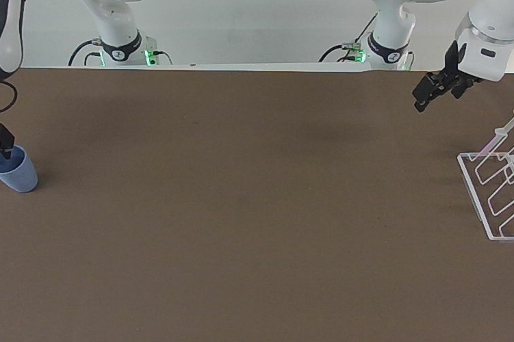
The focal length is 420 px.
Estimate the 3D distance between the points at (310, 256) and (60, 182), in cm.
61.4
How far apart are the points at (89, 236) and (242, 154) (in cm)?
40.6
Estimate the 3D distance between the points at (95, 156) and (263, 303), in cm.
54.9
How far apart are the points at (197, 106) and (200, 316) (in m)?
0.560
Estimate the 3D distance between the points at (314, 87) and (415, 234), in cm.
49.1
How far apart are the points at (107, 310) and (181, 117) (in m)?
0.514
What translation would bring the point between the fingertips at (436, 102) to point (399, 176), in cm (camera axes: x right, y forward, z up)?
-0.6, 19.2, -16.0
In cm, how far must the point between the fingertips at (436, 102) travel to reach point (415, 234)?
30.4
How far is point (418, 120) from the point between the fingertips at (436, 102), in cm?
31.0
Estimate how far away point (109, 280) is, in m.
0.878
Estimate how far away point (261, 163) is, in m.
1.053
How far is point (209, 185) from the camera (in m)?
1.016
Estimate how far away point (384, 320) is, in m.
0.839
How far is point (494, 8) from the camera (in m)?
0.604
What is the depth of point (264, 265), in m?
0.901
